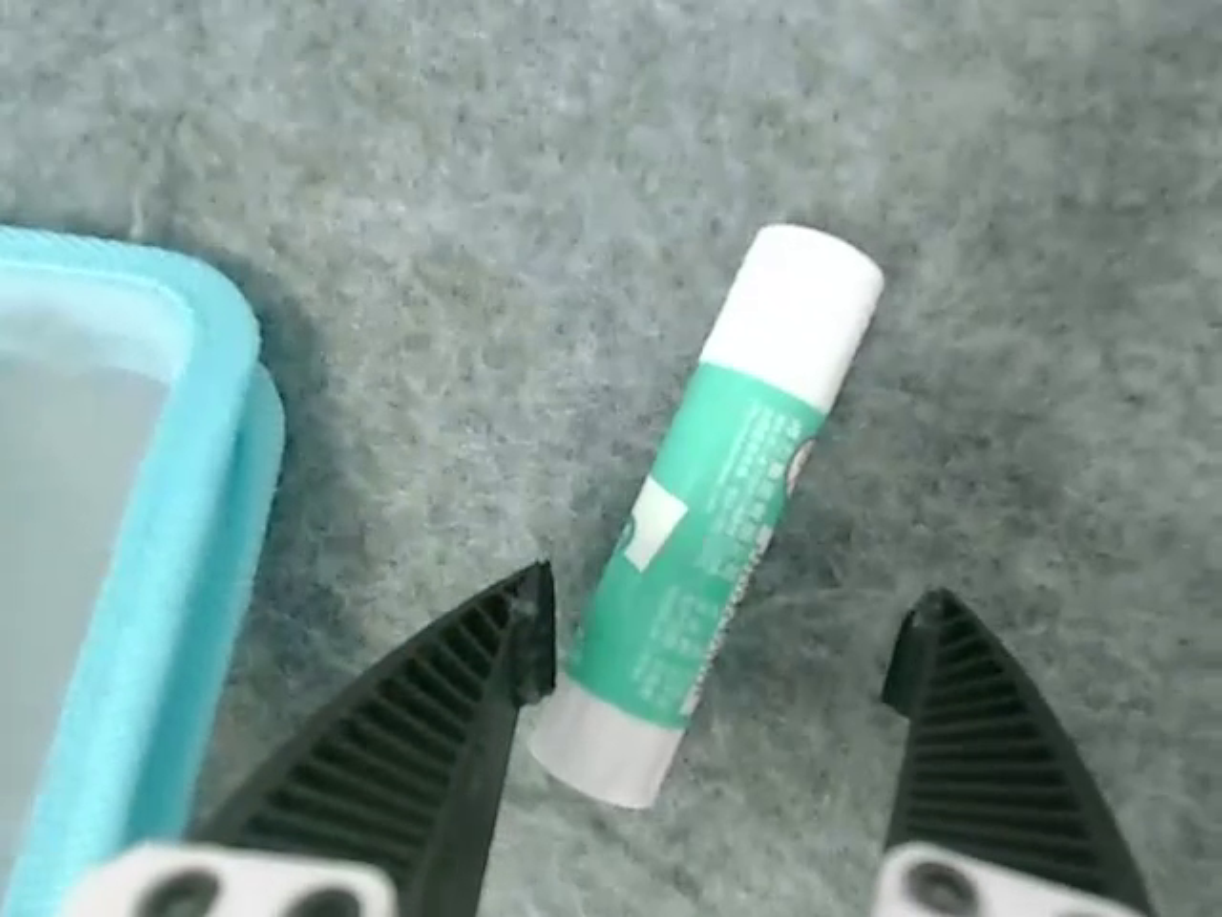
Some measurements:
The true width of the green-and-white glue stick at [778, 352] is 2.0 cm.
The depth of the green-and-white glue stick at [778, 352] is 12.1 cm.
